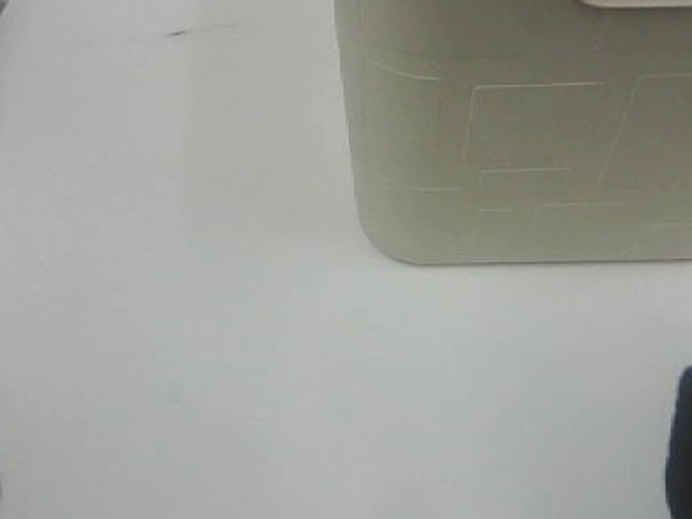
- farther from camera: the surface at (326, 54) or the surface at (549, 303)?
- the surface at (326, 54)
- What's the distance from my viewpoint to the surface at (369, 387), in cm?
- 39.2 centimetres
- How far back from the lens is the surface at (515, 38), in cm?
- 29.2 centimetres
